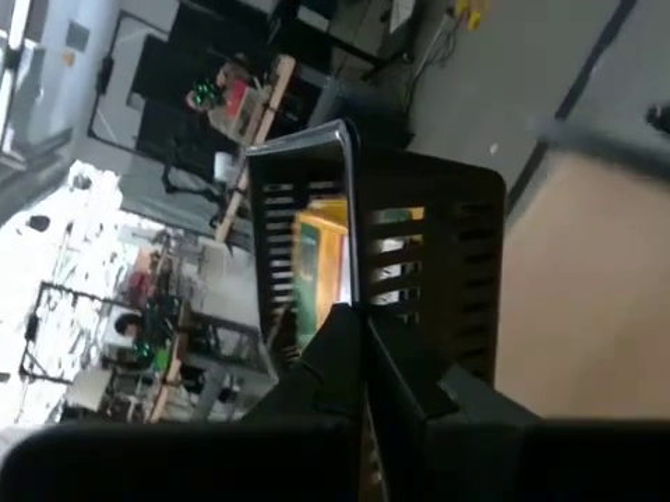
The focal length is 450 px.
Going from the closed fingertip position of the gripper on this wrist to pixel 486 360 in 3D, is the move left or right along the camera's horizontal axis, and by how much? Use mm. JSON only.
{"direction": "right", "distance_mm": 38}

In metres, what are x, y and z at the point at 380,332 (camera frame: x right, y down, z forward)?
(0.009, 0.016, 0.087)

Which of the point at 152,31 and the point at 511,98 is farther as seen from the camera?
the point at 152,31

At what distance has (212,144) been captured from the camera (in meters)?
2.952

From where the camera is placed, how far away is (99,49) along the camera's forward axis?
280.1 cm

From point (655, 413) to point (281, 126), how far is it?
8.498 ft

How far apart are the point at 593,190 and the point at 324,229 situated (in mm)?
139

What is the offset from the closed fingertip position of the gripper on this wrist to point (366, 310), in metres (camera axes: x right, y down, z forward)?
(0.000, -0.005, -0.009)

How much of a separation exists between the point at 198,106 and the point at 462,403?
3.041m

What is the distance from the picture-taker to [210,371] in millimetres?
3083

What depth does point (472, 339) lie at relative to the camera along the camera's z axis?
0.135 metres

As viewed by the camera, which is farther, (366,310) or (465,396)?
(366,310)

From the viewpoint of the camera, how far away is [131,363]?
309.8cm

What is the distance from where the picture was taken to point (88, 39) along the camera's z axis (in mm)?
2776

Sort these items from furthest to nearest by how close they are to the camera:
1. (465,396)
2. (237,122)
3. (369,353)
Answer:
(237,122), (369,353), (465,396)

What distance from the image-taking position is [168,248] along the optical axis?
11.402ft

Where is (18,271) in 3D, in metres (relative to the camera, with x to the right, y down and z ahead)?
(-2.242, 0.144, 3.126)

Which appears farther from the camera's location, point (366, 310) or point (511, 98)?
point (511, 98)

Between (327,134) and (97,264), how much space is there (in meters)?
3.647

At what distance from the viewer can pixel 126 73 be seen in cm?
285.6

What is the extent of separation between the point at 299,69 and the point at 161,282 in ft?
6.627

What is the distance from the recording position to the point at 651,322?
0.581 ft

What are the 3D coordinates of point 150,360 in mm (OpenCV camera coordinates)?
(-1314, 777, 3175)

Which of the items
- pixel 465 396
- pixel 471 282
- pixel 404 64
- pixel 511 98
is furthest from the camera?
pixel 404 64

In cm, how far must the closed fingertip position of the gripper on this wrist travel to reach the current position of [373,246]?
2.0

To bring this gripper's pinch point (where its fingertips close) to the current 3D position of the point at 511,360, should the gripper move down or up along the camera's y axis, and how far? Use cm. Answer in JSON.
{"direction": "down", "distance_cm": 3.9}

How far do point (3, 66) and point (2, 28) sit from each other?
20.4 centimetres
